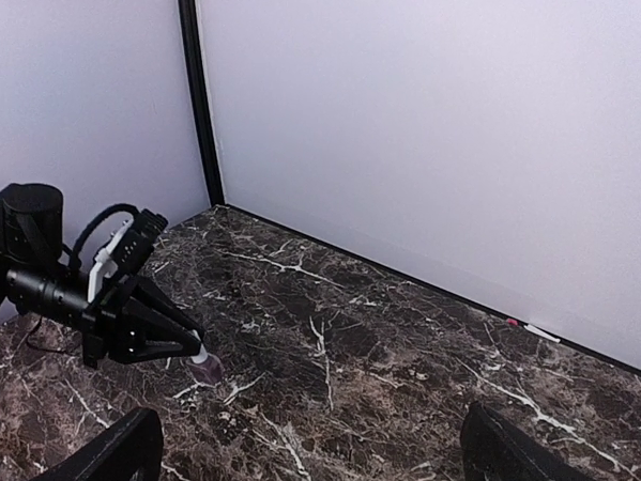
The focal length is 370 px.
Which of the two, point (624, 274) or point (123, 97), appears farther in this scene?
point (123, 97)

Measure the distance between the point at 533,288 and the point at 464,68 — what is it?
34.4cm

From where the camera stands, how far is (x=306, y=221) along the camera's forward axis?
0.789 m

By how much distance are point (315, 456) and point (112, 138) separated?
0.732 metres

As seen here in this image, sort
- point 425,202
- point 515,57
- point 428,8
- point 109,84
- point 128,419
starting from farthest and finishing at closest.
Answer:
point 109,84, point 425,202, point 428,8, point 515,57, point 128,419

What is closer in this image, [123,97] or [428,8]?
[428,8]

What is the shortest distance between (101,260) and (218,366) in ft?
0.502

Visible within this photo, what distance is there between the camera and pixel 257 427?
0.395 meters

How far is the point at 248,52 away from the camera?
0.679m

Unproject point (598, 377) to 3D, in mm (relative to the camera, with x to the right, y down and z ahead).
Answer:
(404, 196, 400)

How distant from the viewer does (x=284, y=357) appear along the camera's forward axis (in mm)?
490

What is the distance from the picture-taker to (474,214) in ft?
1.735

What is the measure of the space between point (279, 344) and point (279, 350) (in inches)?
0.43

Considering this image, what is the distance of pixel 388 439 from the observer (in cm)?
37.3

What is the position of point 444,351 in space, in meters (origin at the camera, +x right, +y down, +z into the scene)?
(0.176, 0.155, 0.482)

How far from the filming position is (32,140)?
21.76 inches

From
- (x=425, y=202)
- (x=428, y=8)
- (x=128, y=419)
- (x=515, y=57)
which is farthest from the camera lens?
(x=425, y=202)

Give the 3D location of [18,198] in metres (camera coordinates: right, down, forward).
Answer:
(-0.256, -0.037, 0.237)

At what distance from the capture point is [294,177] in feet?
2.467

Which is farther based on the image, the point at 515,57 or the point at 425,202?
the point at 425,202

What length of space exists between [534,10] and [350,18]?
0.285 meters

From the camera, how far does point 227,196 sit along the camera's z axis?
0.944 meters

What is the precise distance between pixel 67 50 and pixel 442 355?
0.869 metres
